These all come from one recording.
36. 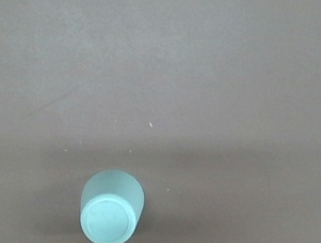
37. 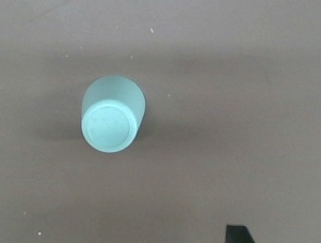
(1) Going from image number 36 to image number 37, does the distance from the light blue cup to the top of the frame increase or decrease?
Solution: decrease
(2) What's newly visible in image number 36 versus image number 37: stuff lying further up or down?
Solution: up
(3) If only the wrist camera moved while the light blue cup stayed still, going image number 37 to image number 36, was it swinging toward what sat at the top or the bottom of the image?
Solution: the top
